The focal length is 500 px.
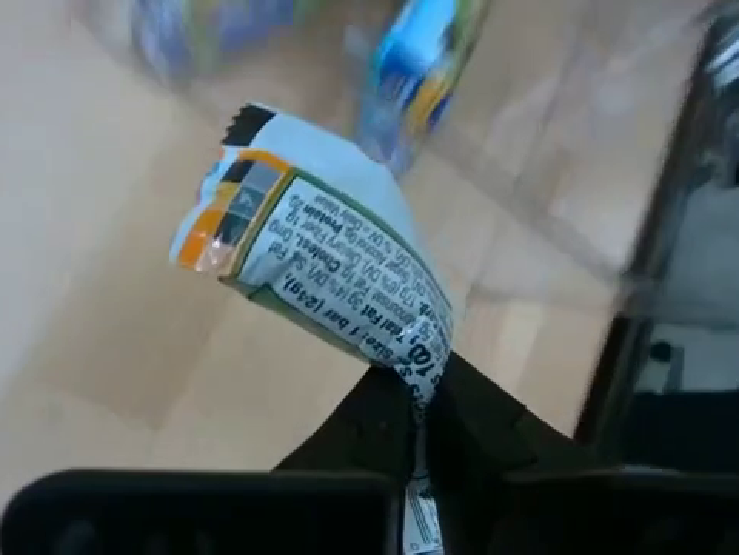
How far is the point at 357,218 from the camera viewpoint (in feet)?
0.28

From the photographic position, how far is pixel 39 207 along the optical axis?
15.4 centimetres

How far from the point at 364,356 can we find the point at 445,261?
0.15 m

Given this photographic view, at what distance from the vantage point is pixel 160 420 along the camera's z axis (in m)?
0.17

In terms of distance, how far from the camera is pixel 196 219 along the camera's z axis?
82mm

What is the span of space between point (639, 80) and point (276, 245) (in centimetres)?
30.1

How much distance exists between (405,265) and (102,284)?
0.394 feet

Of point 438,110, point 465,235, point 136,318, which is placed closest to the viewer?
point 136,318

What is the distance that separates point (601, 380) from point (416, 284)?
0.22m

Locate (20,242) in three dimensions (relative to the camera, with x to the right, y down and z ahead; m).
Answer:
(-0.110, -0.011, 0.151)

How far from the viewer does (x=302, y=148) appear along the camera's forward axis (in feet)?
0.29

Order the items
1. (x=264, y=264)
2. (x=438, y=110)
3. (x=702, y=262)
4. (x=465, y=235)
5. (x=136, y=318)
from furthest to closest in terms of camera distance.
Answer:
1. (x=702, y=262)
2. (x=465, y=235)
3. (x=438, y=110)
4. (x=136, y=318)
5. (x=264, y=264)

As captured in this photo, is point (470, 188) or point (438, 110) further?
point (470, 188)

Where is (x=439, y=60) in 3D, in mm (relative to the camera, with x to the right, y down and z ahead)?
(28, -88, 205)

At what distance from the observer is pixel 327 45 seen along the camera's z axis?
0.20 metres

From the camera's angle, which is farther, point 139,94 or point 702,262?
point 702,262

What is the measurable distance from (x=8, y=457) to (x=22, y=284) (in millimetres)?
53

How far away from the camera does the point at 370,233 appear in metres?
0.09

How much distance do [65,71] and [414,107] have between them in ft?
0.41

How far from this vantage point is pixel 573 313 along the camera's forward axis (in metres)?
0.27

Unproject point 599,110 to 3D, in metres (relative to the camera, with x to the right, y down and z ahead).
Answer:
(0.127, -0.093, 0.281)

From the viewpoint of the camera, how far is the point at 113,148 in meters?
0.17

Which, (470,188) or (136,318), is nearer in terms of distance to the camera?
(136,318)
